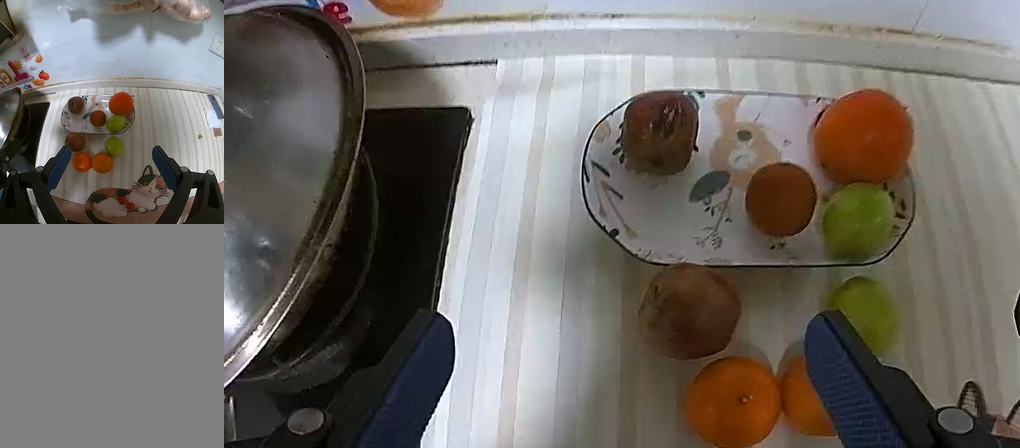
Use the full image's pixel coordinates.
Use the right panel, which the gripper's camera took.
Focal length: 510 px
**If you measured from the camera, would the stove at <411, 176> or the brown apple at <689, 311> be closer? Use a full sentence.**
Of the stove at <411, 176> and the brown apple at <689, 311>, the lower depth value goes to the brown apple.

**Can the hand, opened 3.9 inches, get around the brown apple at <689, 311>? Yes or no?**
yes

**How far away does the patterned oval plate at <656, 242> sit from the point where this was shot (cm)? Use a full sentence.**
From the lens, the patterned oval plate at <656, 242> is about 37.8 centimeters away.

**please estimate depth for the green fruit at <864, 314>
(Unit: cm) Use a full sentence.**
The green fruit at <864, 314> is at a depth of 31.2 centimeters.

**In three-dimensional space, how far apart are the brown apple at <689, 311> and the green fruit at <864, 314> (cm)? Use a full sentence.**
The brown apple at <689, 311> and the green fruit at <864, 314> are 12.4 centimeters apart.

